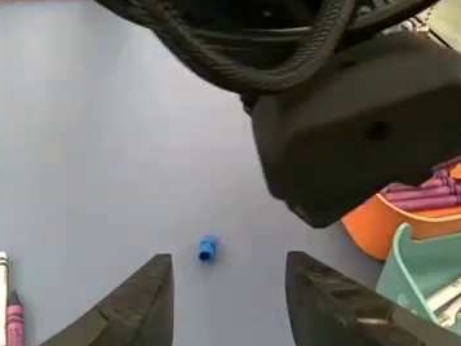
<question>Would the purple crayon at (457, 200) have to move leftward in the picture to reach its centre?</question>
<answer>Yes</answer>
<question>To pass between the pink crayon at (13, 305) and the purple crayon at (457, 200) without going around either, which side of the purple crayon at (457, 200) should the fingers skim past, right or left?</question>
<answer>Left</answer>
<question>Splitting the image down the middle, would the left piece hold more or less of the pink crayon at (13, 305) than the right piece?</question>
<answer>More</answer>
